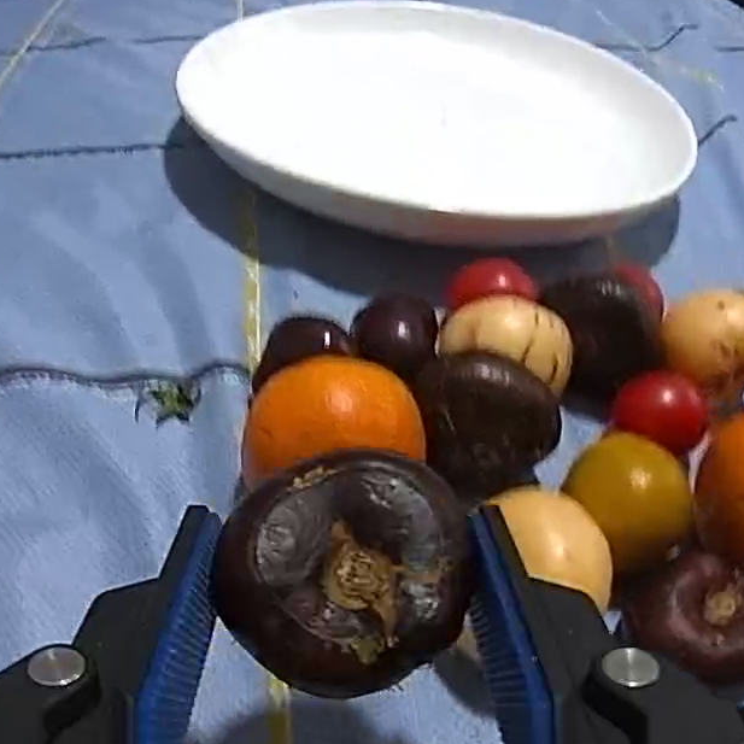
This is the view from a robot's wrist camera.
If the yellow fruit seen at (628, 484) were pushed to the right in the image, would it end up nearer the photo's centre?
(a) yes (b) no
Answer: (b) no
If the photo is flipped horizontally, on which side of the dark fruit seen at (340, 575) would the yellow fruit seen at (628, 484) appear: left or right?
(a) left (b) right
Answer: (a) left
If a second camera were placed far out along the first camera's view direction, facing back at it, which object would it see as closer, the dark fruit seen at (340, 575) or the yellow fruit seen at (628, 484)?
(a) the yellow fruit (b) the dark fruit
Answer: (a) the yellow fruit
